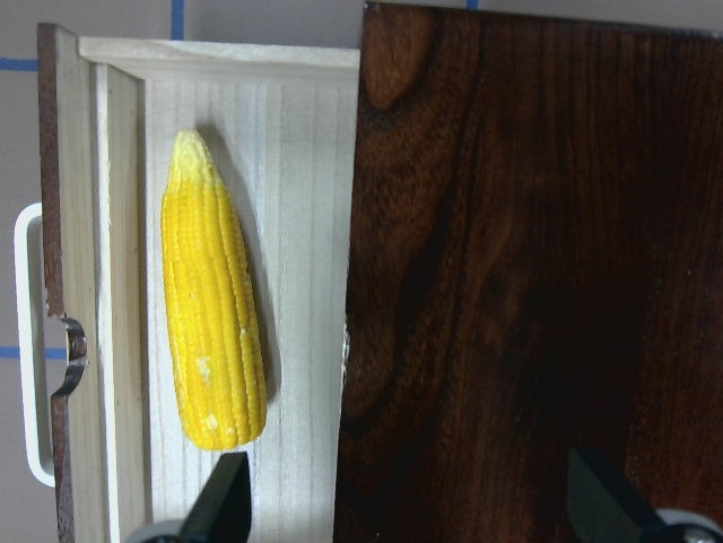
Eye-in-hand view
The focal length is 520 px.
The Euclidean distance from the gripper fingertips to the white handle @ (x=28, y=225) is 0.247 metres.
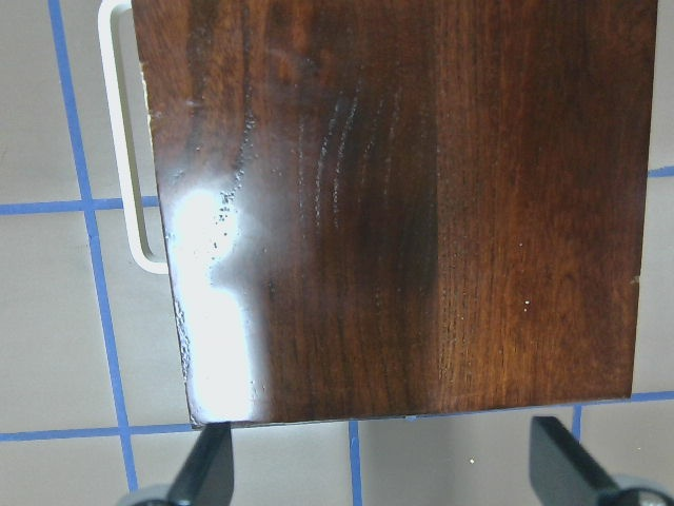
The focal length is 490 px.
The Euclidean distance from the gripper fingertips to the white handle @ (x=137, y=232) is 0.240 metres.
